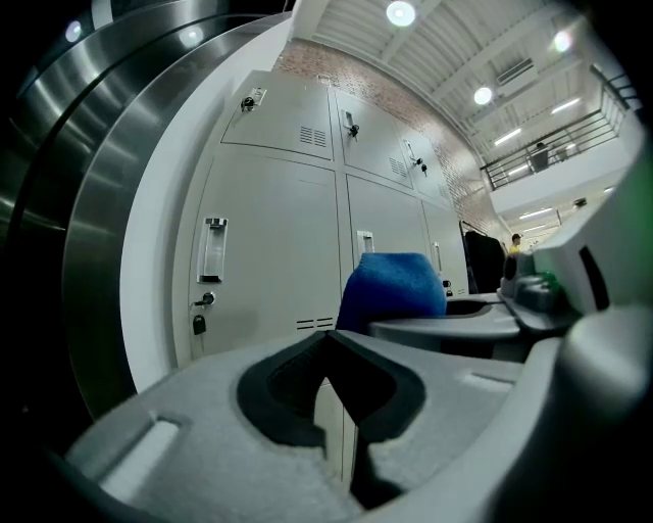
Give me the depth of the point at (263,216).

Approx. 25.7 centimeters

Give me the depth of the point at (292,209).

Approx. 27.8 centimeters

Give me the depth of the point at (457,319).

Approx. 7.1 centimeters

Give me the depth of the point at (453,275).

Approx. 45.8 centimeters

